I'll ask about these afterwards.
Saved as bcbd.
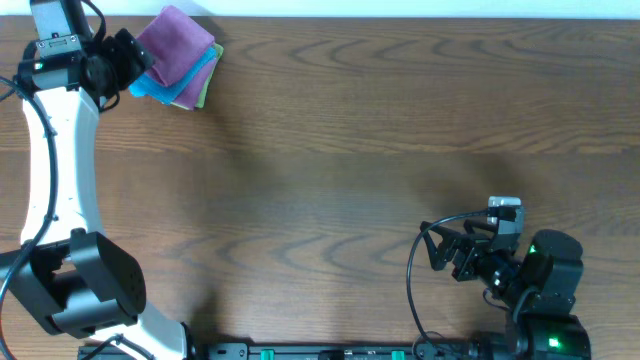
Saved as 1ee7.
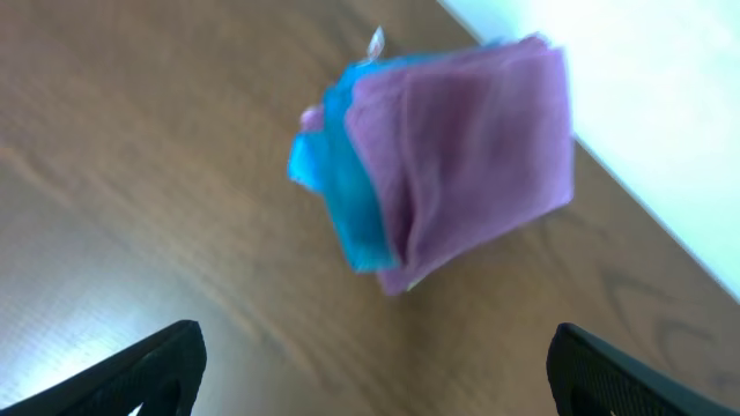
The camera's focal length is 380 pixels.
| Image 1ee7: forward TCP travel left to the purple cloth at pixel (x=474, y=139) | 0.153 m |
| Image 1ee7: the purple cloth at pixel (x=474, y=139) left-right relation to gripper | Right |
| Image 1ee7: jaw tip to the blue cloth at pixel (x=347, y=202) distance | 0.152 m |
